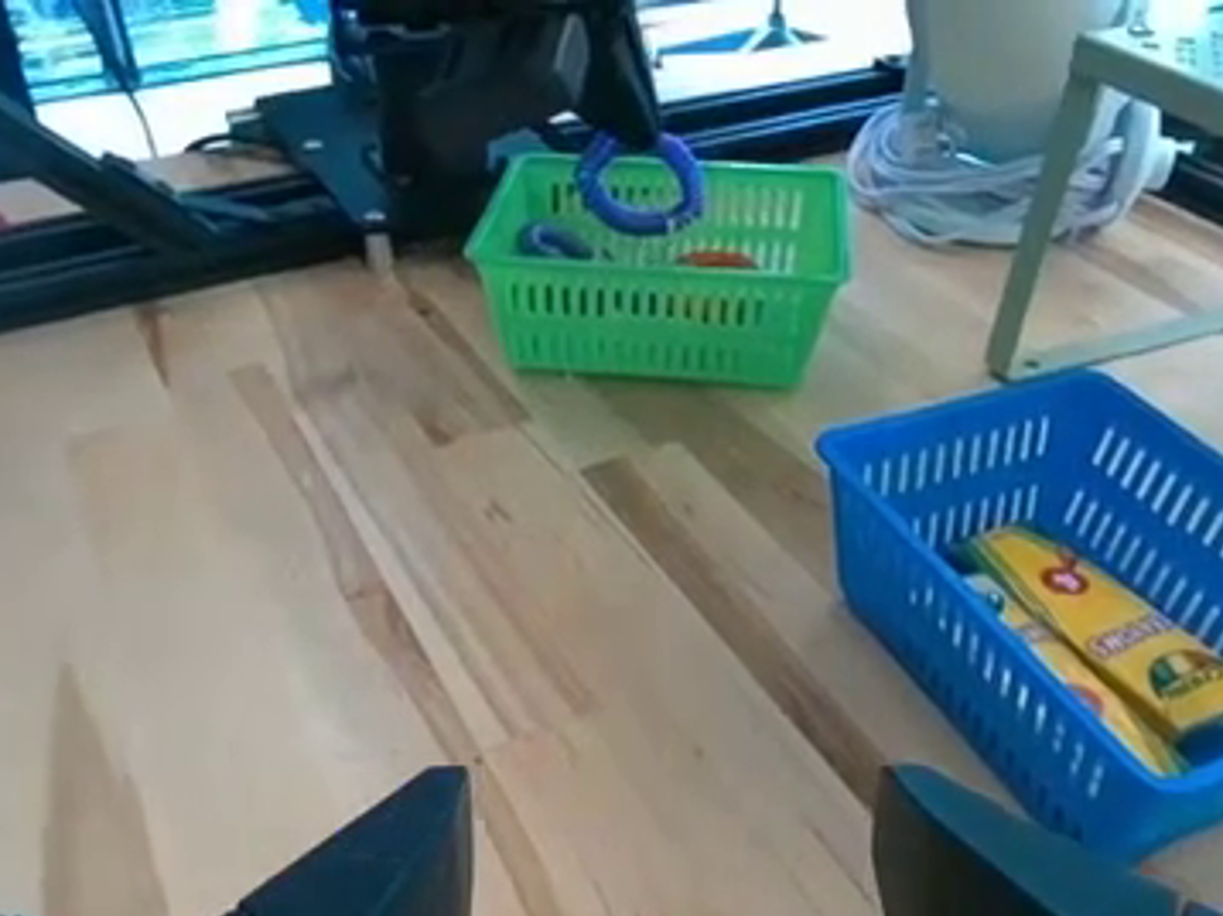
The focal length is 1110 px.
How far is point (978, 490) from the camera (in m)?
0.377
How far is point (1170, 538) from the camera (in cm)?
35.3
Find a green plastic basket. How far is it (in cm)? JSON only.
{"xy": [623, 312], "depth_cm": 45.3}
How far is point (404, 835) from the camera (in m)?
0.087
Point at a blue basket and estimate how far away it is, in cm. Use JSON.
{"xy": [1057, 456], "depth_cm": 38.1}
